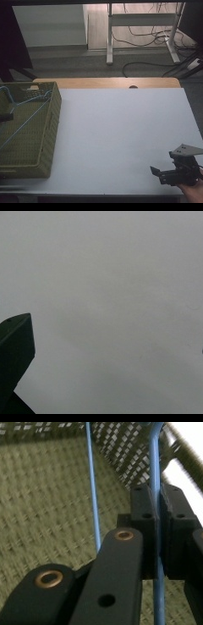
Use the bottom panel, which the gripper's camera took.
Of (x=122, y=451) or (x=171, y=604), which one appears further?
(x=122, y=451)

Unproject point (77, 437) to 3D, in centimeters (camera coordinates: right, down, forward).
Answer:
(-3.2, -12.0, 32.2)

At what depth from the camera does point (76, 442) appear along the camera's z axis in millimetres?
315

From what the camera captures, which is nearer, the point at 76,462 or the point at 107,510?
the point at 107,510

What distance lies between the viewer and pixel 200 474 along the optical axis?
19.3 cm

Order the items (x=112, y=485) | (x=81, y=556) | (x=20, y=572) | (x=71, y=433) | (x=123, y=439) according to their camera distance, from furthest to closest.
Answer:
(x=71, y=433), (x=112, y=485), (x=123, y=439), (x=81, y=556), (x=20, y=572)

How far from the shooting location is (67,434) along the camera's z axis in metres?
0.32

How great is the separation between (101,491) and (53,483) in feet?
0.19

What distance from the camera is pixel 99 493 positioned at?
0.934 feet

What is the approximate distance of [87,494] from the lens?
0.28m

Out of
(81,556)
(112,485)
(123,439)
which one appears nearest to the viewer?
(81,556)

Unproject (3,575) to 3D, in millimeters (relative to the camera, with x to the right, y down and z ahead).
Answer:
(-82, 44, 206)

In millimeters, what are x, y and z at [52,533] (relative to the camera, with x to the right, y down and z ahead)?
(-48, 10, 239)

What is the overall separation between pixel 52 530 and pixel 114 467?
0.13 meters

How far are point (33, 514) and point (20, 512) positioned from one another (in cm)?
1.1

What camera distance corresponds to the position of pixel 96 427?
0.31 m

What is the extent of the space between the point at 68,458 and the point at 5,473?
7.7 cm

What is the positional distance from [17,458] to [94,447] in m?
0.11

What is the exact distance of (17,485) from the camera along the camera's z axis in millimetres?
255

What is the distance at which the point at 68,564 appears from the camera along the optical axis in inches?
8.90

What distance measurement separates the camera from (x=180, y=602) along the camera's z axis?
0.786ft

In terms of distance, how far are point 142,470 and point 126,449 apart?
1.36 inches
